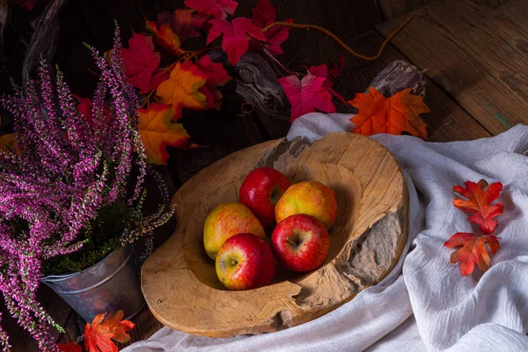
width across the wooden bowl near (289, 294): 0.227 meters
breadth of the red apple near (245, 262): 0.072 meters
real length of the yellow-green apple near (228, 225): 0.072 meters
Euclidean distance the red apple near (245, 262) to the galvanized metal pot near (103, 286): 0.197 meters
